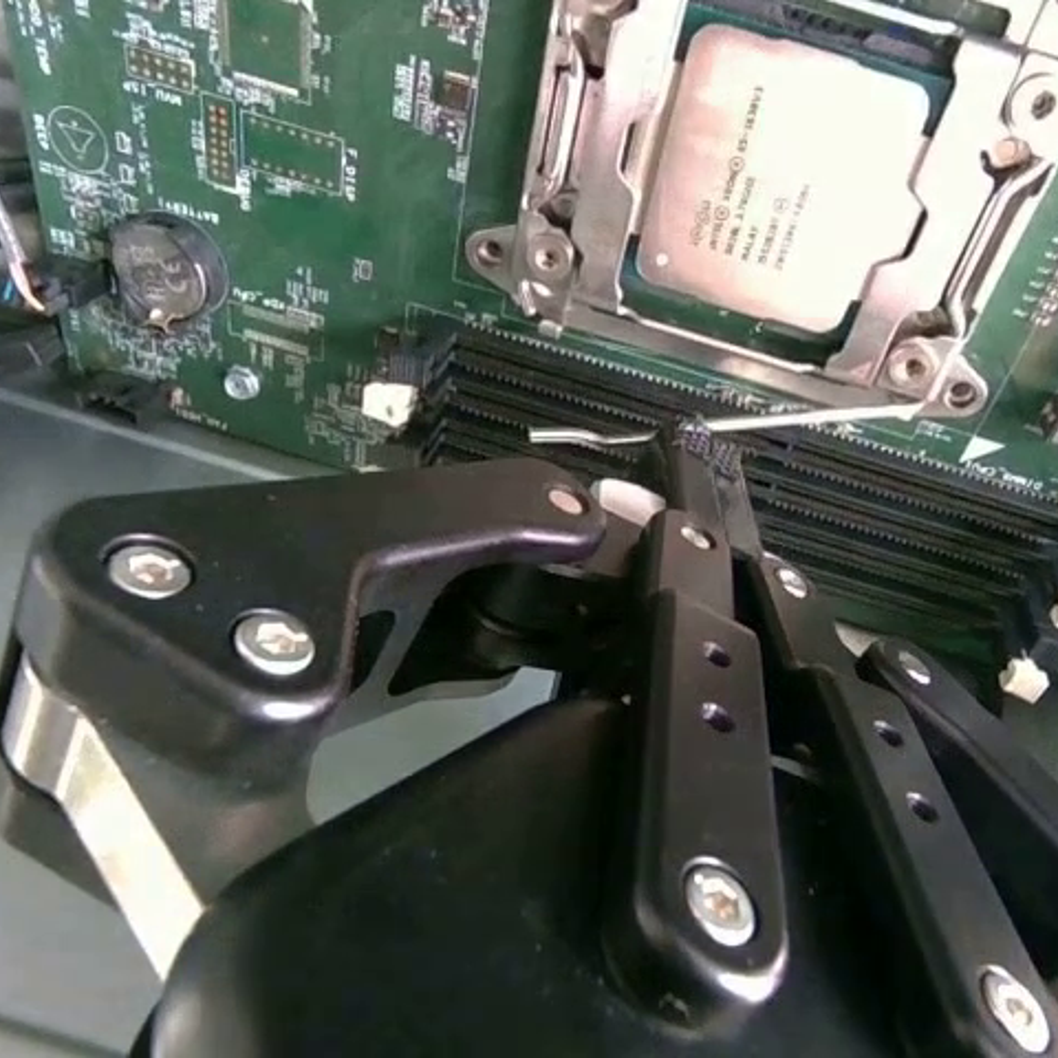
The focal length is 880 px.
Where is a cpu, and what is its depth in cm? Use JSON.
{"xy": [787, 166], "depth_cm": 14.1}
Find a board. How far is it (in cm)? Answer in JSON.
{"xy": [316, 135], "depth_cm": 16.0}
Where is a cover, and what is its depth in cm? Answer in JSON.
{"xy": [948, 190], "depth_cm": 14.0}
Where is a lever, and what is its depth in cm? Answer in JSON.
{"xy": [825, 419], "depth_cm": 17.5}
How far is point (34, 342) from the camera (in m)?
0.19
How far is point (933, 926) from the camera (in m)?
0.07
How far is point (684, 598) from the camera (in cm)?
10.4
